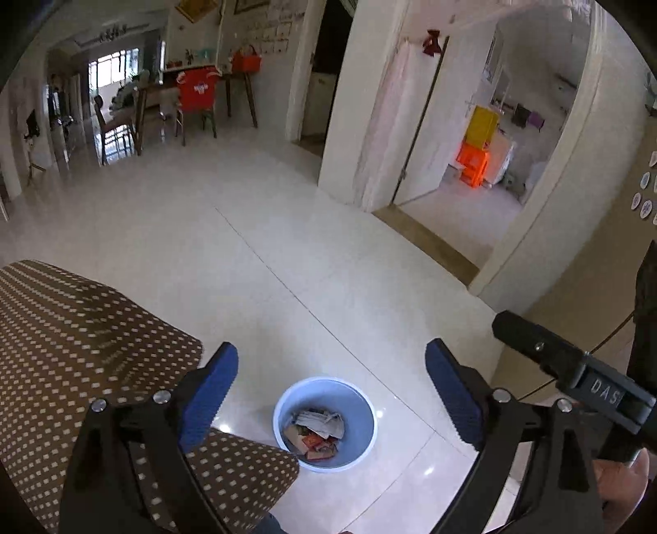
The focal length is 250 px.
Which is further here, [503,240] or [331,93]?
[331,93]

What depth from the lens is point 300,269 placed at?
1.160 m

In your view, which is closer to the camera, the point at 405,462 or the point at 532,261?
the point at 405,462

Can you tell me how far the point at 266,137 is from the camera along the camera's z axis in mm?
2368

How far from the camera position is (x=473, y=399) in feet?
0.216

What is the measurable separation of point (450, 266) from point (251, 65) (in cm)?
286.1

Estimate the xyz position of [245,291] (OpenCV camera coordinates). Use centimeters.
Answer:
(-35.4, 7.3, 100.8)

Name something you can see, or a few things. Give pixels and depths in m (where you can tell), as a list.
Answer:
- pale blue wastebasket (325, 423): 0.630 m
- tiled floor (288, 230): 1.335 m
- dotted brown cloth (82, 349)

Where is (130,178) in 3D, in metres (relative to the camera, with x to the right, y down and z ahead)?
(-1.639, -0.776, 1.477)

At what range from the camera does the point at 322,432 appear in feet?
1.976

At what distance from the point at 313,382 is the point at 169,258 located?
935 millimetres

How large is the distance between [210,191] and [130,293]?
35.38 inches

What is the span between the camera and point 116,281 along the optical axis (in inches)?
34.21

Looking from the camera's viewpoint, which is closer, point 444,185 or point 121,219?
point 121,219

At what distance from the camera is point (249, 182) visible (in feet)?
5.337

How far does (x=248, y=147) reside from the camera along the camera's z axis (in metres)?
2.113

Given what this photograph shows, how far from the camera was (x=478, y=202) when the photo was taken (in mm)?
2344

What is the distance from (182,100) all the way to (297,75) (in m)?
1.141
